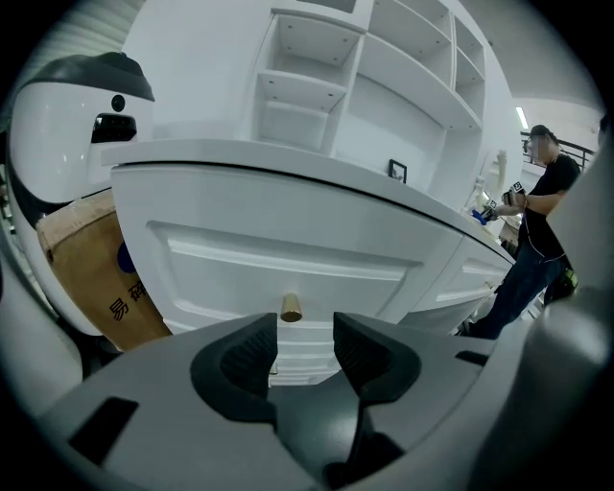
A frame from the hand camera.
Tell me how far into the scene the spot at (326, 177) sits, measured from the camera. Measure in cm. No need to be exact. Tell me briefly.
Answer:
The depth of the spot at (326, 177) is 10 cm.
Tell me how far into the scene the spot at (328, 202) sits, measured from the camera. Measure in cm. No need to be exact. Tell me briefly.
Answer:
The depth of the spot at (328, 202) is 11 cm.
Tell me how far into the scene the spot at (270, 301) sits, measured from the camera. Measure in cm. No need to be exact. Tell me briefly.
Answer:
The depth of the spot at (270, 301) is 15 cm.
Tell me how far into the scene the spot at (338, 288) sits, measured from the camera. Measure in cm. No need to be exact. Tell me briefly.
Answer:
The depth of the spot at (338, 288) is 15 cm.
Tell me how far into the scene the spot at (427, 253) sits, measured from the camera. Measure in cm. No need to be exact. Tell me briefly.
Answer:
The depth of the spot at (427, 253) is 14 cm.
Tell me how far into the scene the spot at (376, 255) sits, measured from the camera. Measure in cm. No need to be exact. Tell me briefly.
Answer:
The depth of the spot at (376, 255) is 14 cm.
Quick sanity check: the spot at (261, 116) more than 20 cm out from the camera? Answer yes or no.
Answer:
yes
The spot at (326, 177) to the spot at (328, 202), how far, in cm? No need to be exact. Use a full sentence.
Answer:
The direct distance between the spot at (326, 177) and the spot at (328, 202) works out to 2 cm.
